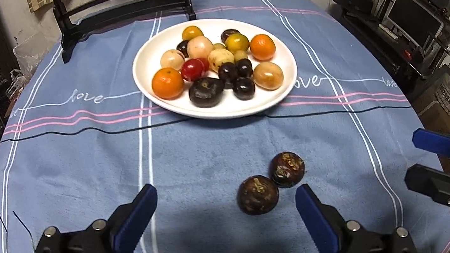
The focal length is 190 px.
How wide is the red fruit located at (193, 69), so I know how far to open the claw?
~3.3cm.
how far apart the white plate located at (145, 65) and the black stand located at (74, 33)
~32.5cm.
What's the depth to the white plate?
~28.4cm.
